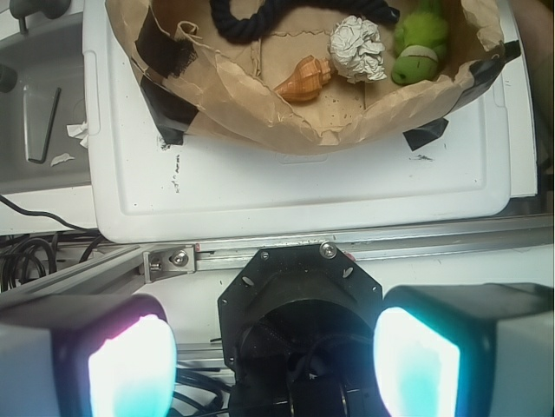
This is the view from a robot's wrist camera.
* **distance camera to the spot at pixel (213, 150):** 10.9in.
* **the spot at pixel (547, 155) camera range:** 10.7in.
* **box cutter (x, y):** Not in frame.
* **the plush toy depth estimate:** 9.5in.
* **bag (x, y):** (260, 113)
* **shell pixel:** (304, 78)
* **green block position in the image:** Not in view.
